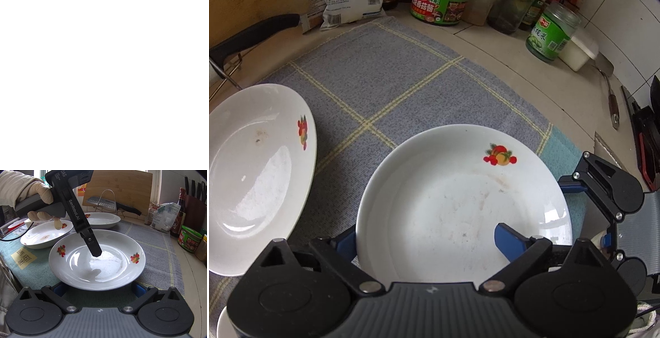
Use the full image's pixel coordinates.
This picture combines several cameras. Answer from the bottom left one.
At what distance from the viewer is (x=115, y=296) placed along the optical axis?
140mm

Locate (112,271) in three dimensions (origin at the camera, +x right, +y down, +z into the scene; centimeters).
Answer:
(1.9, 2.2, 15.8)

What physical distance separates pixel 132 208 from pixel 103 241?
0.28m

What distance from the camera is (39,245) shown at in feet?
0.64

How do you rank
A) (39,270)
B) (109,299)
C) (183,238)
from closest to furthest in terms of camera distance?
1. (109,299)
2. (39,270)
3. (183,238)

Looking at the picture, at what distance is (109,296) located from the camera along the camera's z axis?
14.0 cm

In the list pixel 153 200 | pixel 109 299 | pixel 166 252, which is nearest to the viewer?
pixel 109 299

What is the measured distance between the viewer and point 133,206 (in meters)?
0.39

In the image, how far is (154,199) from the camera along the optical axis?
0.46m

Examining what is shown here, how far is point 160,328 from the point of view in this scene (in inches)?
1.29

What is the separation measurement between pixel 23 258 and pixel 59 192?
200mm

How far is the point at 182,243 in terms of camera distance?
272mm

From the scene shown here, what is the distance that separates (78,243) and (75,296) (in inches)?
4.12

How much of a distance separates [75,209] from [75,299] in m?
0.13

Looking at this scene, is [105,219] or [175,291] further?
[105,219]

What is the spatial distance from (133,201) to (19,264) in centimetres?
49.9

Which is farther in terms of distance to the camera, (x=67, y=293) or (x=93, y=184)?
(x=93, y=184)

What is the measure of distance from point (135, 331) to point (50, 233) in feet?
1.11

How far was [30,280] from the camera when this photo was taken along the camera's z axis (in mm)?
151

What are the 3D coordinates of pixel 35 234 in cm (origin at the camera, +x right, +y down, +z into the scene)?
(-23.2, -8.1, 27.8)

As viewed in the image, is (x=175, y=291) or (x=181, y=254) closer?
(x=175, y=291)

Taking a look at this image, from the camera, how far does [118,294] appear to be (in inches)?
5.58

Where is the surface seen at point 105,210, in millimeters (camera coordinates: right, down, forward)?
(25, -247, 464)
